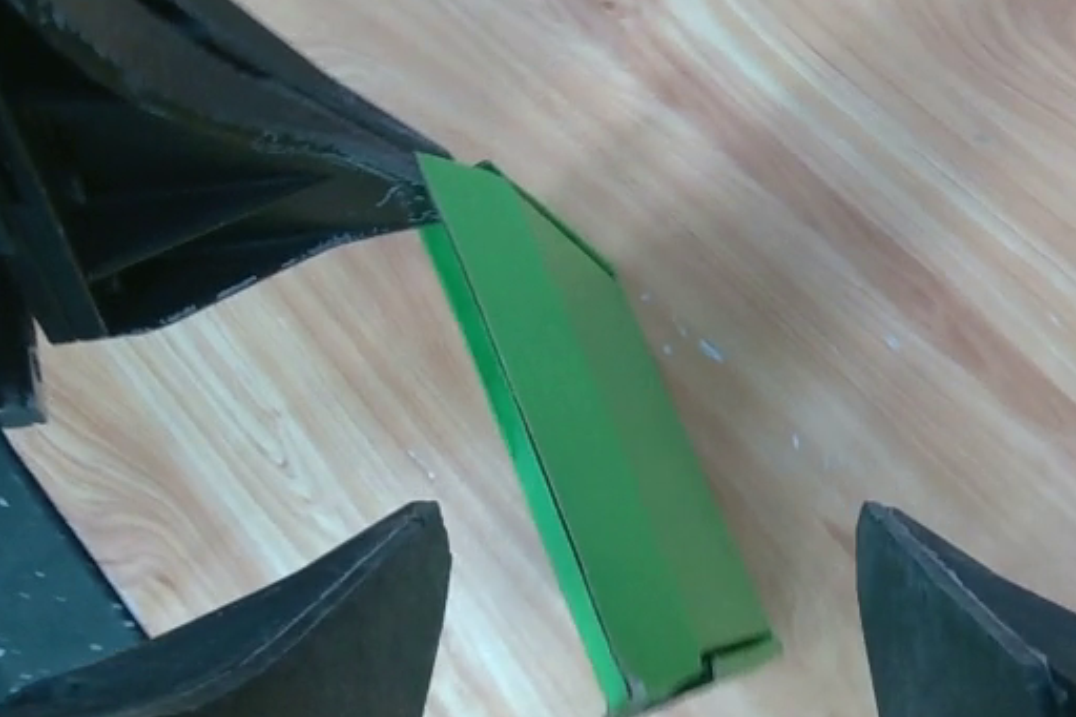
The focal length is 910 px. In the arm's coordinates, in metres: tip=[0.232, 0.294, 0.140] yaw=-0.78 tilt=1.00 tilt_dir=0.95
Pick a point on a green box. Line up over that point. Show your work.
Green box: at (656, 585)
Going straight down, the gripper lands at: (720, 521)
Offset right in the picture ~ -0.001 m
Offset up in the picture ~ -0.012 m
Picture right, in the arm's axes = (cos(yaw), sin(yaw)) = (cos(-0.78), sin(-0.78)) = (0.711, -0.703)
Picture up, in the arm's axes = (-sin(yaw), cos(yaw)) = (0.703, 0.711)
Move = offset right * picture right + offset up * picture up = -0.001 * (0.711, -0.703) + (-0.012) * (0.703, 0.711) = (-0.009, -0.008) m
New position = tip + move = (0.232, 0.294) + (-0.009, -0.008) = (0.223, 0.286) m
Distance to move = sqrt((-0.009)**2 + (-0.008)**2) = 0.012 m
Lined up already (within 0.02 m)? 0.012 < 0.02, so yes
